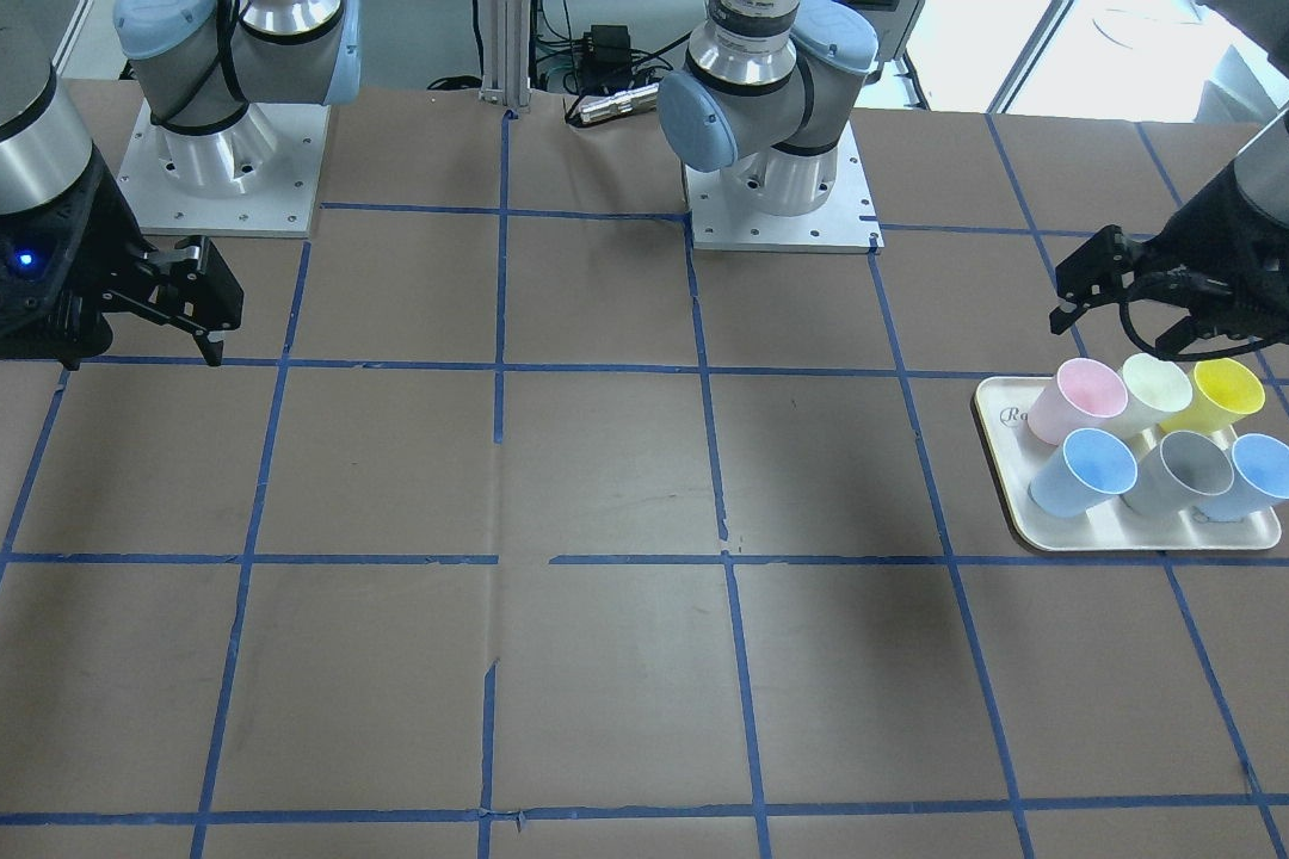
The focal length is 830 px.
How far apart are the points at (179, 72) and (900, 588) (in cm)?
95.6
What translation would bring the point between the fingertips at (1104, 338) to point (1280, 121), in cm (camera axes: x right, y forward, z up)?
-1.1, -18.0, 11.0
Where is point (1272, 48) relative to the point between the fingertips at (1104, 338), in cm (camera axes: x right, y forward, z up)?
-3.3, -20.1, 14.4
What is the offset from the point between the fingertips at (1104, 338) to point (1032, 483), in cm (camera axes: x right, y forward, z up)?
6.6, 22.1, -13.2
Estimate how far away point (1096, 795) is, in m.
0.766
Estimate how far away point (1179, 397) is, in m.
0.912
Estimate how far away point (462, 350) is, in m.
0.983
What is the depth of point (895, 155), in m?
1.176
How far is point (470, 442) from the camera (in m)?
0.919
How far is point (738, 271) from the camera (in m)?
1.059
